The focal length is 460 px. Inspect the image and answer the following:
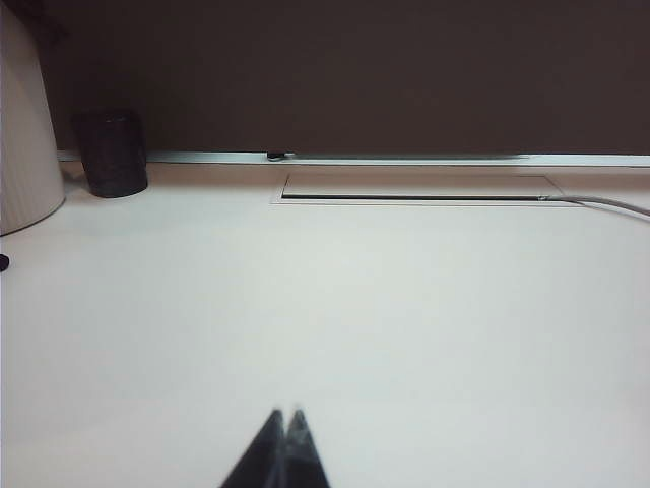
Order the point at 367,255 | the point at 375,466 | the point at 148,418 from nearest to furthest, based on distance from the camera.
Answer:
the point at 375,466 < the point at 148,418 < the point at 367,255

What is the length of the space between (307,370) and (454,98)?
19.22 inches

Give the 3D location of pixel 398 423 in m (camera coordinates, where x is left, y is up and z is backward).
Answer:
(-0.042, -0.112, -0.291)

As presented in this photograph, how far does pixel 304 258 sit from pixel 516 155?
435mm

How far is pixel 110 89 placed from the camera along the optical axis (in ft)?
2.19

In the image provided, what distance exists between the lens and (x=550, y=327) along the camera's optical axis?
375mm

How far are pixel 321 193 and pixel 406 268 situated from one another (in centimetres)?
21.2

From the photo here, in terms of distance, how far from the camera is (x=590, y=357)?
1.132 ft

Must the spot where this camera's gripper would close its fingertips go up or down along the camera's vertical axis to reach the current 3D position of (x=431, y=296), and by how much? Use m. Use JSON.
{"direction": "up", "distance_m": 0.040}

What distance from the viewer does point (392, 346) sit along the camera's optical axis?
1.162ft

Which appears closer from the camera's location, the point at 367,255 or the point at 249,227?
the point at 367,255

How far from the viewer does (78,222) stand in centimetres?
54.3

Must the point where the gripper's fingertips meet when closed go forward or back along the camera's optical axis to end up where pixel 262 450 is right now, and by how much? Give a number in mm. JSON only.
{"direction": "back", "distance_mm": 27}

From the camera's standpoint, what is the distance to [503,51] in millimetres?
625

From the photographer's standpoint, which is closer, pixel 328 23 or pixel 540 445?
pixel 540 445

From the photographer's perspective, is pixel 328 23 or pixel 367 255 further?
pixel 328 23

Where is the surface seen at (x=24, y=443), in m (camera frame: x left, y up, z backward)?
(0.184, -0.118, -0.275)

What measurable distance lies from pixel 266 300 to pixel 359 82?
38.6cm

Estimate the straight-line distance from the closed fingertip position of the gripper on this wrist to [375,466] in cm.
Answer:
7.6

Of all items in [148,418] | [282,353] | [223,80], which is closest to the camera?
[148,418]

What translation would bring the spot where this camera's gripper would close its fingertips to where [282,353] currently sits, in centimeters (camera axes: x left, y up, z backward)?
(1.8, 0.4, -12.8)

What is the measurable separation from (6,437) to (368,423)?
8.71 inches

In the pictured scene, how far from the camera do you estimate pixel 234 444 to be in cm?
27.6

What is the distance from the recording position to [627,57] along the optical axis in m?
0.62

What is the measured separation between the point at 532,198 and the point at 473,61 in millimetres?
205

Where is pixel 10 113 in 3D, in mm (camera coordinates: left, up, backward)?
(335, 138, -480)

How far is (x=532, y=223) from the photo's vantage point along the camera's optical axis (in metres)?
0.54
